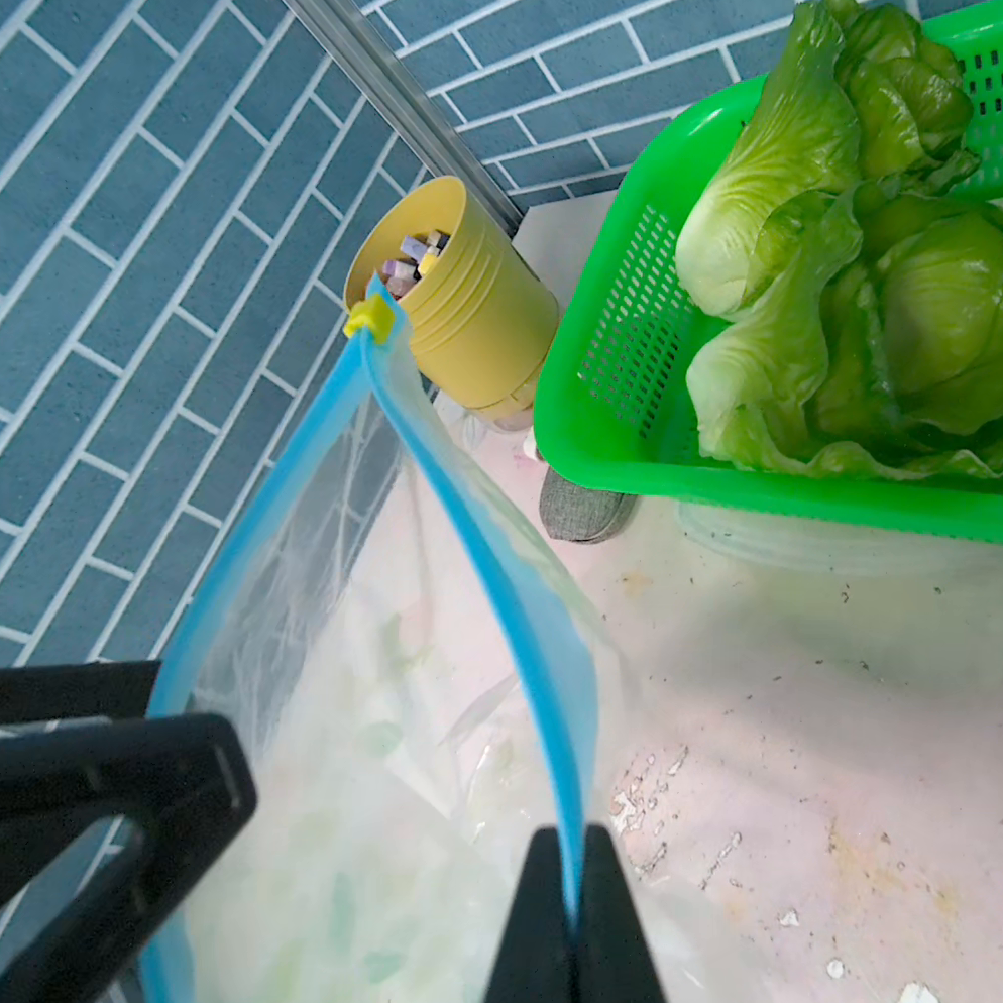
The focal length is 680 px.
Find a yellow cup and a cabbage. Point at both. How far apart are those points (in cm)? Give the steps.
Yellow cup: at (481, 310), depth ≈ 46.0 cm
Cabbage: at (798, 150), depth ≈ 33.9 cm
Gap across the image ≈ 17.7 cm
Depth gap = 46.0 − 33.9 = 12.1 cm
Total distance = √(gap across the image² + depth gap²) = √(17.7² + 12.1²) = 21.4 cm
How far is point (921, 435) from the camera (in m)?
0.26
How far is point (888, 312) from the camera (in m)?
0.26
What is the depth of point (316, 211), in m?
0.62
